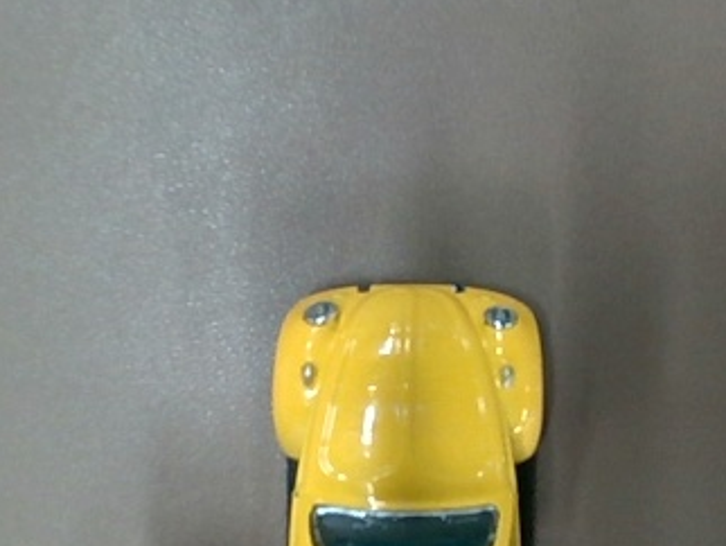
How far is point (600, 346) from the car at (402, 447)? Use millimeters. Digits only. 48
For my depth test, please say which of the car at (402, 447) and point (603, 350) is the farther object. point (603, 350)
Depth reading at point (5, 258)? Use millimeters. Digits only. 172
In this picture, how far from the camera is point (600, 346)? Use millimeters. Digits only. 164
Could you check if point (688, 66) is closer to the camera than 200 mm? Answer yes or no. Yes
